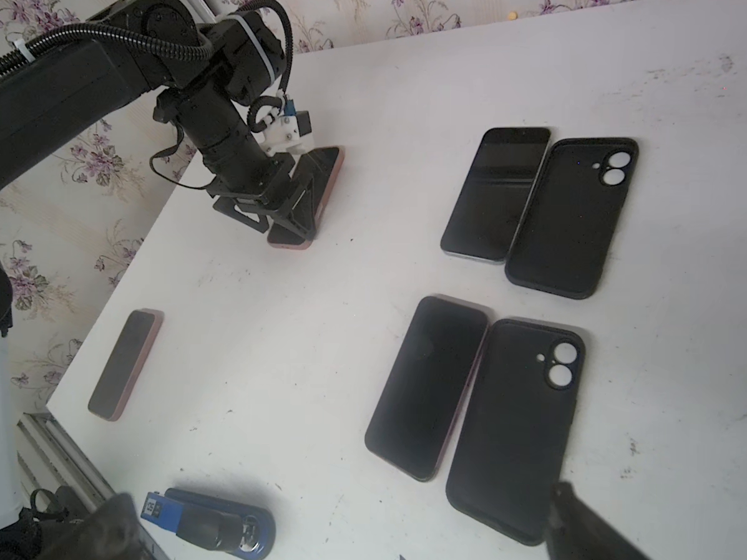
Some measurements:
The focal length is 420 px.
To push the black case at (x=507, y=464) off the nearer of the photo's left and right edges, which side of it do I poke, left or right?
Left

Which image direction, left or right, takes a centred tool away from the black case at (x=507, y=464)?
Left

